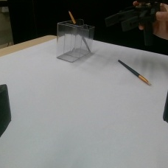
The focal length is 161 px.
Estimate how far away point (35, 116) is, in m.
0.258
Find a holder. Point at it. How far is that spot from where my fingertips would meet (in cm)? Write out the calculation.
Where the fingertips would meet: pixel (84, 90), depth: about 11.4 cm
Holder: pixel (75, 40), depth: about 43.4 cm
Forward = object depth - fingertip depth = 43.4 - 11.4 = 32.0 cm
Right of the fingertips: about 0.3 cm
Down from the fingertips: about -11.3 cm
Straight-line distance = sqrt(forward^2 + right^2 + down^2) = sqrt(32.0^2 + 0.3^2 + (-11.3)^2) = 33.9 cm
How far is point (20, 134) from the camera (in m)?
0.224
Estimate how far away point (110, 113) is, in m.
0.280
